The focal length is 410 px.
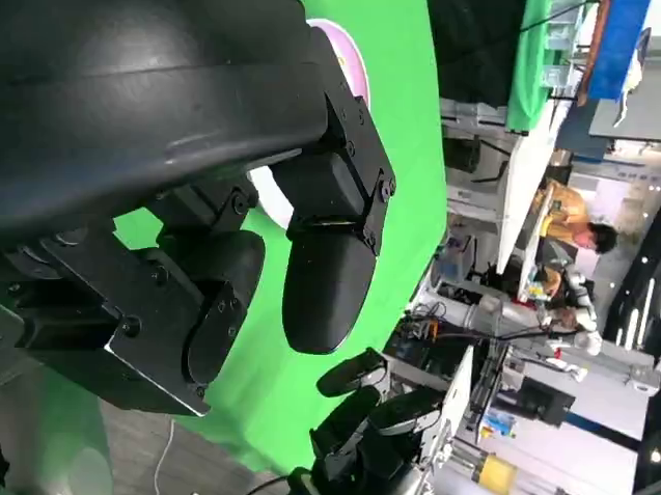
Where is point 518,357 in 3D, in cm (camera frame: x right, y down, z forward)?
(133.6, 78.7, 287.3)

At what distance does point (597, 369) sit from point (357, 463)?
2820 millimetres

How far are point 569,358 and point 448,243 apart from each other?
1.114 metres

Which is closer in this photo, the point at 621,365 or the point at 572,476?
the point at 621,365

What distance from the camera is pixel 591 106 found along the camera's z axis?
1.547 metres

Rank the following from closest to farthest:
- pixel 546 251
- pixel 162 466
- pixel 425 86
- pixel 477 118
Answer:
pixel 425 86 → pixel 477 118 → pixel 162 466 → pixel 546 251

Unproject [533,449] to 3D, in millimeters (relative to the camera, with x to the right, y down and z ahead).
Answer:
(1530, 1530, 3017)

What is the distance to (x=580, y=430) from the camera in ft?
9.908

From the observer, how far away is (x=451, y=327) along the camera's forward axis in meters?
2.713

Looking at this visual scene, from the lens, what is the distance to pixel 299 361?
1.717 ft

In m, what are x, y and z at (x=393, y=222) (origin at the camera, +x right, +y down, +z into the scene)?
(0.102, -0.040, 0.664)

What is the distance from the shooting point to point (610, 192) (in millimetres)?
4993

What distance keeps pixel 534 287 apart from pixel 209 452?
217.0cm

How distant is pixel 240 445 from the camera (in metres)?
0.477

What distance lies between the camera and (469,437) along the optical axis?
2970 millimetres

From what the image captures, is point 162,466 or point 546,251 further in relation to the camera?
point 546,251

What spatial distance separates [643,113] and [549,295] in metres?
1.639

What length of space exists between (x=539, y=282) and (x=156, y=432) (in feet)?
7.761

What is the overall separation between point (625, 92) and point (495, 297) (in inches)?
74.15

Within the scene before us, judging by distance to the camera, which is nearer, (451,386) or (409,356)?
(451,386)

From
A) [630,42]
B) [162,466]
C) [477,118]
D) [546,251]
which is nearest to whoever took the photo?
[630,42]

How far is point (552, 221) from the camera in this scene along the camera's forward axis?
2.496 meters

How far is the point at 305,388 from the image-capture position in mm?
555
